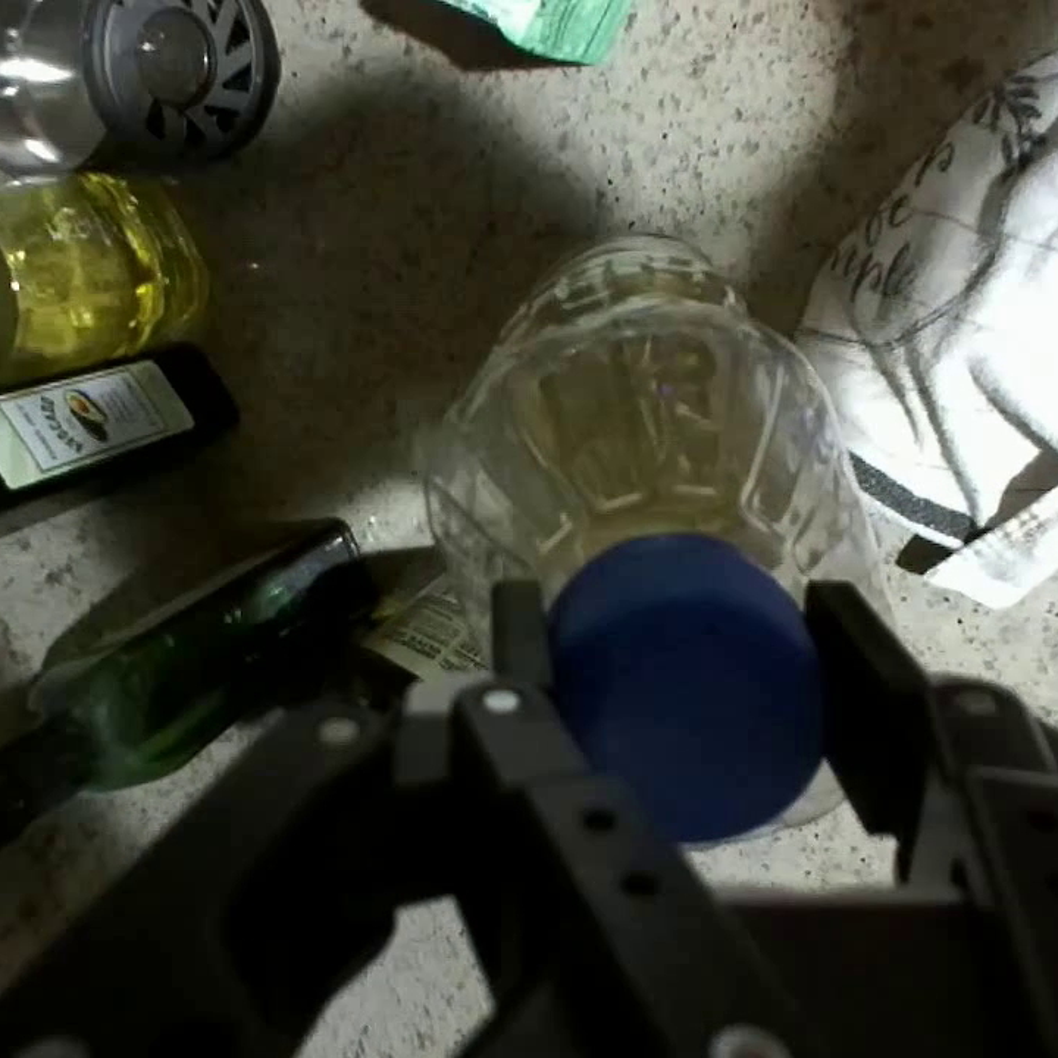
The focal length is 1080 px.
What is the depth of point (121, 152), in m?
0.52
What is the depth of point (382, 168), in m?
0.53
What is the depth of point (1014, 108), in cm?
41.7
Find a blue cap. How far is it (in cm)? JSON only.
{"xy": [684, 659], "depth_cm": 15.0}
